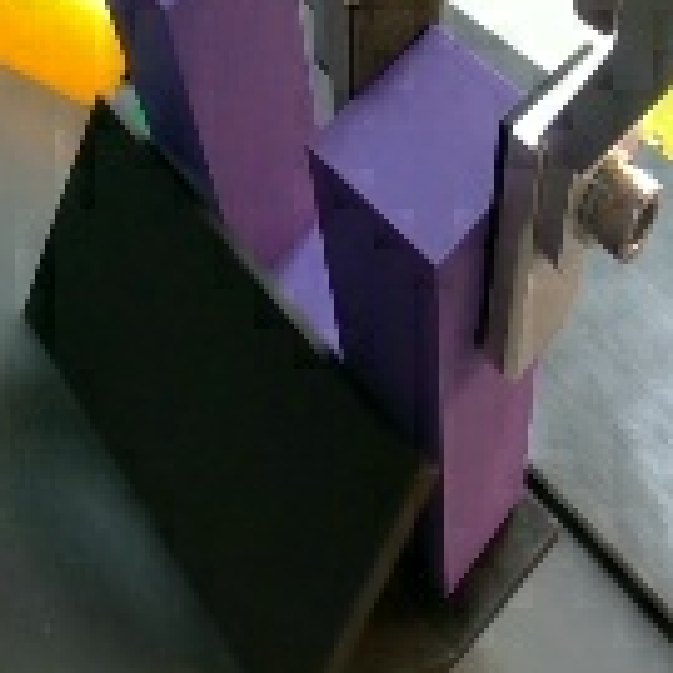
Is the spot at (152, 7) more remote from the camera than the spot at (640, 351)? (yes/no)
no
Point to the matte purple U-shaped block, then give the depth in m.
(401, 246), 0.12 m
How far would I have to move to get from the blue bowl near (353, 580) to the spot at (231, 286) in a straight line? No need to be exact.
No blue bowl in view, so I can't say.
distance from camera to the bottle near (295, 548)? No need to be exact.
I can't answer that: there isn't a bottle in the photo.
